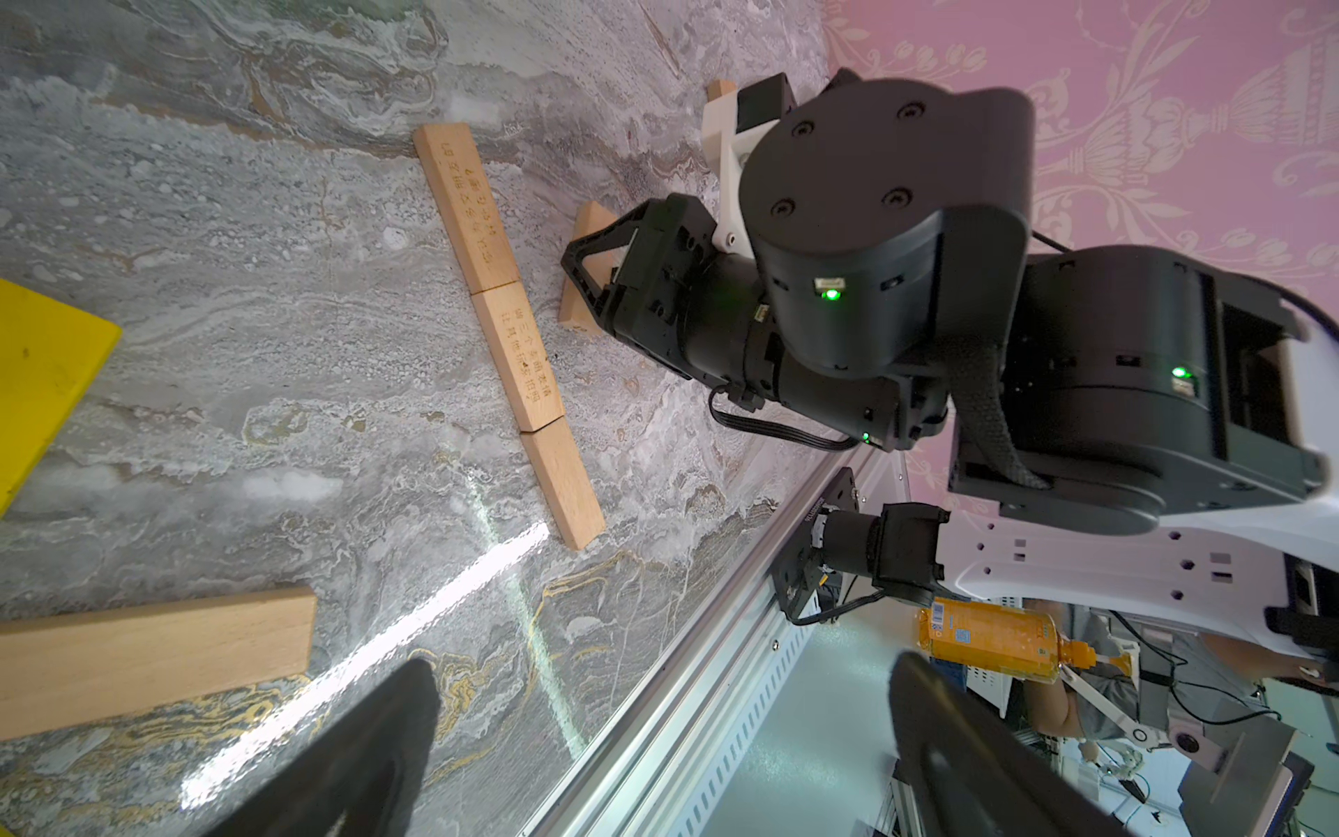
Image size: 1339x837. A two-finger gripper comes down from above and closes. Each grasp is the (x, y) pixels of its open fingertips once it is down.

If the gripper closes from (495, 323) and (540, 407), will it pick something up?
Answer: No

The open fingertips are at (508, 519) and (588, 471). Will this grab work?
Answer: No

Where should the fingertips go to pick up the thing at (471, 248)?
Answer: [[479, 376], [550, 345]]

